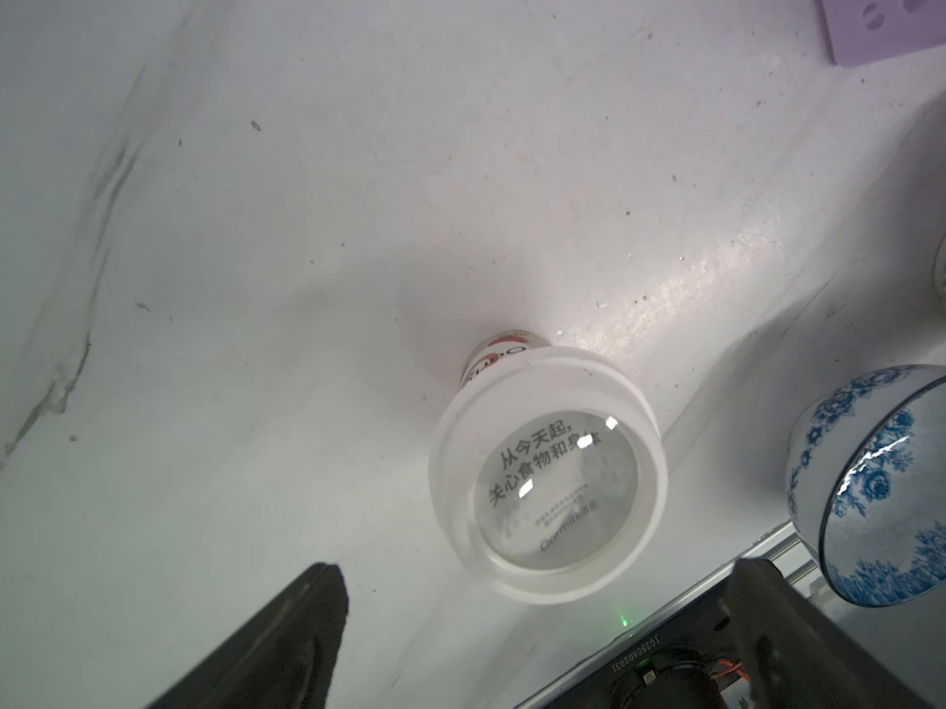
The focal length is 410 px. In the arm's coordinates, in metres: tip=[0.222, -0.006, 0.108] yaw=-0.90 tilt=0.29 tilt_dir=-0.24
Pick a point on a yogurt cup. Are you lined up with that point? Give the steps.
Yogurt cup: at (547, 475)
Spot straight below the gripper: (505, 514)
Error right in the image ≈ 0.012 m
Error up in the image ≈ 0.010 m
Image right, in the arm's axes = (cos(yaw), sin(yaw)) = (cos(-0.90), sin(-0.90)) = (0.622, -0.783)
Image up, in the arm's axes = (-sin(yaw), cos(yaw)) = (0.783, 0.622)
Move = error right × image right + error up × image up = 0.012 × (0.622, -0.783) + 0.010 × (0.783, 0.622) = (0.015, -0.003) m
Goal = tip + move = (0.222, -0.006) + (0.015, -0.003) = (0.237, -0.009) m
Distance to move = √(0.015² + (-0.003)²) = 0.015 m
Lined up (within 0.02 m)? 0.015 < 0.02, so yes
